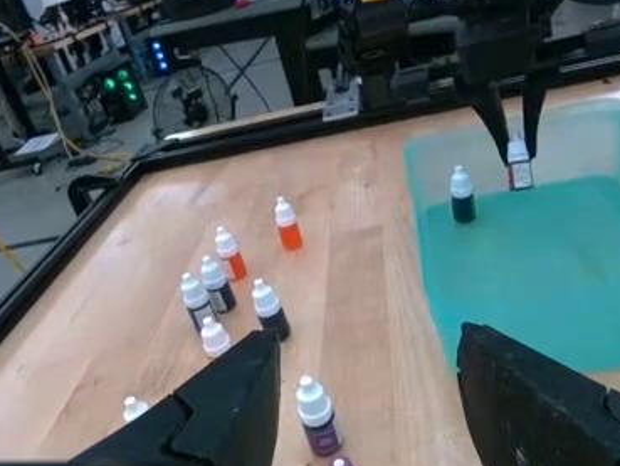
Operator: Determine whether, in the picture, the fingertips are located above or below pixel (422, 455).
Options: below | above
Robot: above
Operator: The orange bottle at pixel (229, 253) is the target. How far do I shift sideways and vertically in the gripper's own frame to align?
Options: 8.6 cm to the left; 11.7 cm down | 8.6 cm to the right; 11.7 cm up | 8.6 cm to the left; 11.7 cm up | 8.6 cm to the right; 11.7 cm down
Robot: 8.6 cm to the left; 11.7 cm down
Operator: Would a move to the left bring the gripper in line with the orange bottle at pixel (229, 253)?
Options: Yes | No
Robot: Yes
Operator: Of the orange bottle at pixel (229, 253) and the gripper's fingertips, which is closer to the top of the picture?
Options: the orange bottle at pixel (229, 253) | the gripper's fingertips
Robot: the orange bottle at pixel (229, 253)
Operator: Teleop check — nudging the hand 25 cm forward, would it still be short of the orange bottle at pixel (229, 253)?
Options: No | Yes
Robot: Yes
